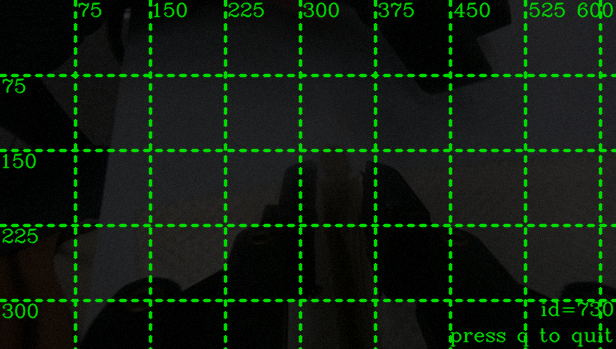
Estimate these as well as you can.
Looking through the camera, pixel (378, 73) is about 0.16 m away.
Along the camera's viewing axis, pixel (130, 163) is 0.14 m out.
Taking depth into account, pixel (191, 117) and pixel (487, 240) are 0.14 m apart.
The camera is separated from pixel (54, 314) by 0.17 m.
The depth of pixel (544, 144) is 0.14 m.
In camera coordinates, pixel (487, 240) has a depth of 0.12 m.
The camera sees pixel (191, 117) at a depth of 0.15 m.
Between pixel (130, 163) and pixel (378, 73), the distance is 0.12 m.
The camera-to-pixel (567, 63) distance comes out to 0.15 m.
